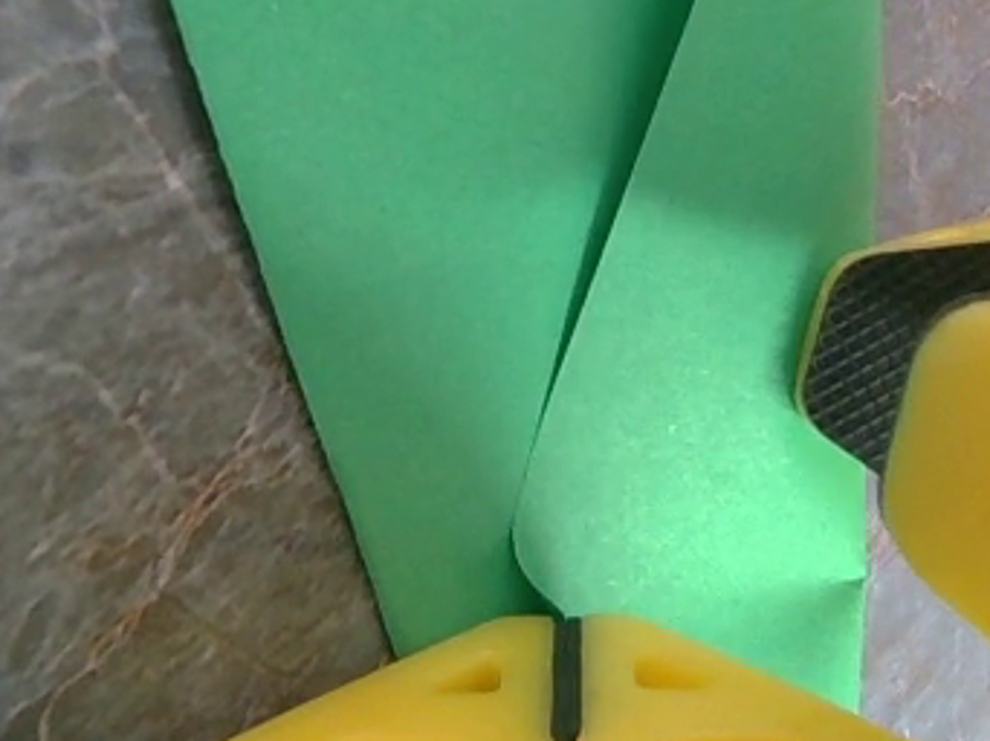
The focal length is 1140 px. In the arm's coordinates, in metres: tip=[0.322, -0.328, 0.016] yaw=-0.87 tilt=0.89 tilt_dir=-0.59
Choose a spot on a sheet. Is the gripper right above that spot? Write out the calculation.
Sheet: at (479, 140)
Going straight down, the gripper lands at: (526, 657)
Offset right in the image ≈ -0.006 m
Offset up in the image ≈ 0.044 m
Image right, in the arm's axes = (cos(yaw), sin(yaw)) = (cos(-0.87), sin(-0.87)) = (0.645, -0.764)
Image up, in the arm's axes = (-sin(yaw), cos(yaw)) = (0.764, 0.645)
Move = offset right · image right + offset up · image up = -0.006 · (0.645, -0.764) + 0.044 · (0.764, 0.645) = (0.030, 0.033) m
Target = tip + move = (0.322, -0.328) + (0.030, 0.033) = (0.352, -0.295) m
Distance to move = √(0.030² + 0.033²) = 0.045 m
Lined up (within 0.02 m)? 0.045 ≥ 0.02, so no
